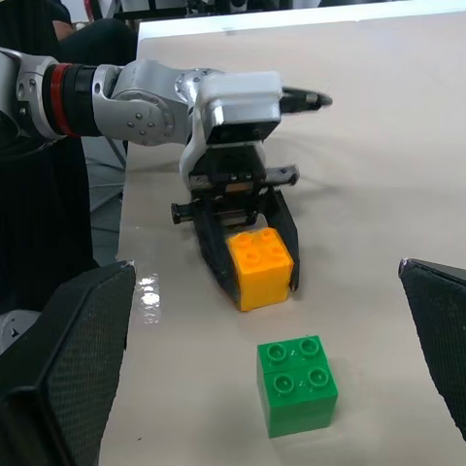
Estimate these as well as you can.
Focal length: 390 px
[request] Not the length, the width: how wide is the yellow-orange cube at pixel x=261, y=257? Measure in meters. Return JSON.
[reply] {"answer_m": 0.032}
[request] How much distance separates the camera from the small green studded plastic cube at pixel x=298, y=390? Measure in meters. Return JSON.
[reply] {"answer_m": 0.163}
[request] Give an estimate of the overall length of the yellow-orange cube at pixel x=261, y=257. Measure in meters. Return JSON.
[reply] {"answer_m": 0.046}
